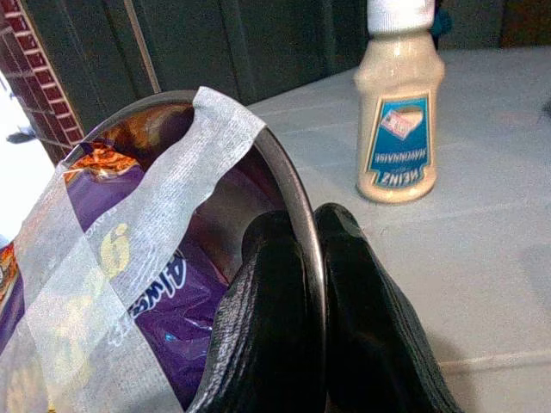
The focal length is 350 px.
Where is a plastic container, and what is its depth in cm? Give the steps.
Location: (399, 77)
Endpoints: (360, 101), (436, 101)
Size in pixels = 436 - 360 = 76 px
True size ≈ 5.0 cm
Distance from the camera = focal length × true size / size in pixels = 350 × 5.0 / 76 = 23.0 cm
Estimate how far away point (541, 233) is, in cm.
21.5
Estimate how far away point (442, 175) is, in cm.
29.6
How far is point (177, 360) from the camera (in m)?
0.09
